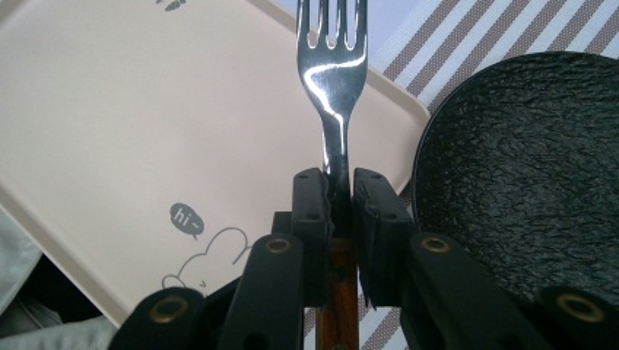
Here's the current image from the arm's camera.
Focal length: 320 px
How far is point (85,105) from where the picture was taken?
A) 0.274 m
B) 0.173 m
A
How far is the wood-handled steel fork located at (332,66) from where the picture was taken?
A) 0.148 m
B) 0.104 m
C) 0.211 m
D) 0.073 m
B
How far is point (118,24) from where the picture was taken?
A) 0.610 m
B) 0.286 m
B
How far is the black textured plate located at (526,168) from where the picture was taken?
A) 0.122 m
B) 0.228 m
B
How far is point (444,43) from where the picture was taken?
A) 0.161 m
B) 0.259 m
B
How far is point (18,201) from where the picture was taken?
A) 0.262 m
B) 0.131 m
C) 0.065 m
A
